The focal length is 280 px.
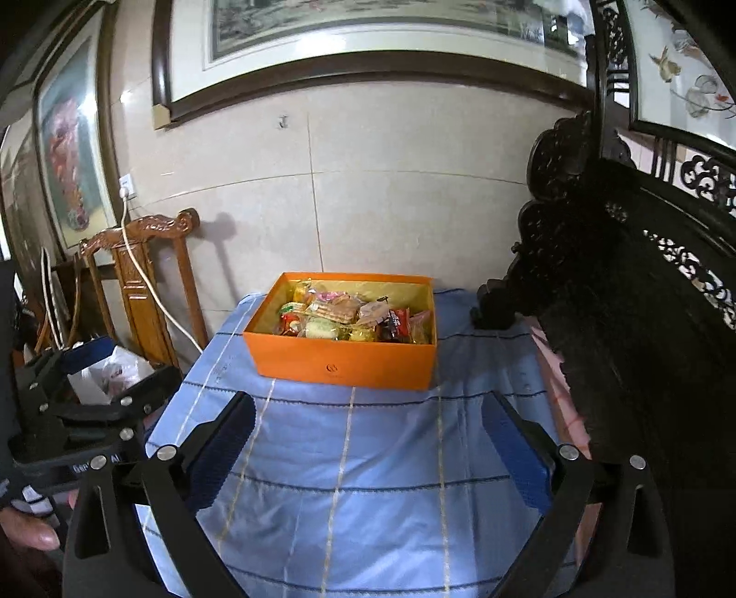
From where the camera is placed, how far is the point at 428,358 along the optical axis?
1.454 ft

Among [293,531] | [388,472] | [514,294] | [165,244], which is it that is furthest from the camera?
[165,244]

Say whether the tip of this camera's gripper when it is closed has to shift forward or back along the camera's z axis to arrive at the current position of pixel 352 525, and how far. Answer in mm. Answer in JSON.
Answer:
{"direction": "forward", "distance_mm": 177}

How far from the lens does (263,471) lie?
370mm

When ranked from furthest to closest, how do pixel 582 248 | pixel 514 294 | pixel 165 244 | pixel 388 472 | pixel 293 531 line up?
pixel 165 244 > pixel 514 294 > pixel 582 248 > pixel 388 472 > pixel 293 531

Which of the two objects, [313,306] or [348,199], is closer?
[313,306]

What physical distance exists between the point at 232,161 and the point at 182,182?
18.4cm

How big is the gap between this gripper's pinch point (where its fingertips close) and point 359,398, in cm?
38.1

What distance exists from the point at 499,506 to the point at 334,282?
543mm

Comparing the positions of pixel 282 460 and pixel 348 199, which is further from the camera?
pixel 348 199

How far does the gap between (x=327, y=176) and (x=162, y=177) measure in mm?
505

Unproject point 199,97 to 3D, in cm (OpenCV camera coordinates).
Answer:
(-38.8, -48.8, 41.8)

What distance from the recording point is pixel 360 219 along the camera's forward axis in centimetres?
61.3

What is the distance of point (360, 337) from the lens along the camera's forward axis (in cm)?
46.4

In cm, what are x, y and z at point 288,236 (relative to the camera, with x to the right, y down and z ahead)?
(-19.9, -18.4, 66.1)

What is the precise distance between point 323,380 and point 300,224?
367mm

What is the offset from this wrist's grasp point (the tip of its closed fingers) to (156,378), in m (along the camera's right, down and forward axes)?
(-0.121, 0.001, -0.006)

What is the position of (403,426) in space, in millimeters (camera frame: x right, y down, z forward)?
(56, 189, 439)

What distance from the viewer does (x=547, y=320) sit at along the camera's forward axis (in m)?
0.53

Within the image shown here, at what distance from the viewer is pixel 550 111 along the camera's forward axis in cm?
38.9

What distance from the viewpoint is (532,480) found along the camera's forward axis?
0.217 feet

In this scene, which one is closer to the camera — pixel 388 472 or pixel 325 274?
pixel 388 472

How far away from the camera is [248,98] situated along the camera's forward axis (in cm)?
45.3

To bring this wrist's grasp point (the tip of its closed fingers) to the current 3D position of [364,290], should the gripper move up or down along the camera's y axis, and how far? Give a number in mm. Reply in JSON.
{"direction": "up", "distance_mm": 83}

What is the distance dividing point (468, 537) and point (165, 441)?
0.53 meters

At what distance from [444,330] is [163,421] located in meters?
0.64

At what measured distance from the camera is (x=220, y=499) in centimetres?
32.1
